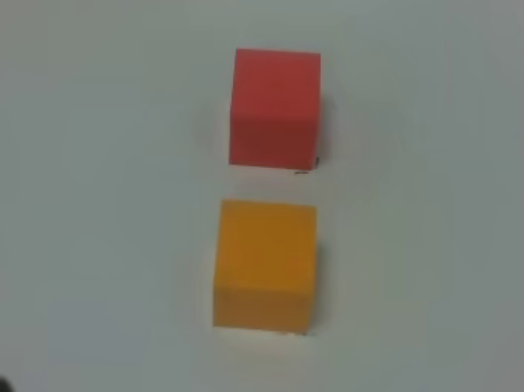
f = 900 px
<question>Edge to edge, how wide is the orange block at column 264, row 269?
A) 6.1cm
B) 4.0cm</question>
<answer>B</answer>
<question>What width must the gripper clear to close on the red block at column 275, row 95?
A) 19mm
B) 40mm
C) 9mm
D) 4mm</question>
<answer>B</answer>
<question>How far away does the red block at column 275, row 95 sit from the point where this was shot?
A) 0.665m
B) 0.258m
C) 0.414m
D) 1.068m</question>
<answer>C</answer>
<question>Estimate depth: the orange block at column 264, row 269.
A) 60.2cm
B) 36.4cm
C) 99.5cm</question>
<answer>B</answer>
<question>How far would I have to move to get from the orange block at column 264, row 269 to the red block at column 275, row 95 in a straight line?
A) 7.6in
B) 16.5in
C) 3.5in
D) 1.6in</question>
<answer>C</answer>
